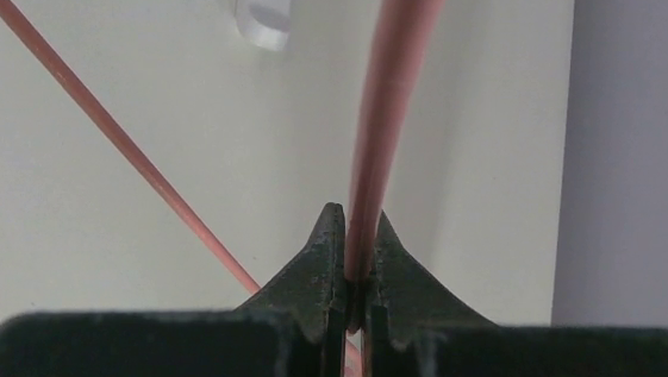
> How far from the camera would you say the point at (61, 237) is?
The depth of the point at (61, 237) is 28.2 cm.
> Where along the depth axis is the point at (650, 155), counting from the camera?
In this image, the depth of the point at (650, 155) is roughly 54.1 cm.
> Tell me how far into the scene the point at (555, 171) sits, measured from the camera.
The distance between the lens and the point at (555, 171) is 55.9 cm.
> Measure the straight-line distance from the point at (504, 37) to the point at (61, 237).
The 3D distance between the point at (504, 37) and the point at (61, 237) comes to 41.8 cm.
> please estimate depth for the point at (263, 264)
Measured from the camera, the point at (263, 264) is 35.4 cm away.
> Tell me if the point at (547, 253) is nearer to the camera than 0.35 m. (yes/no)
no
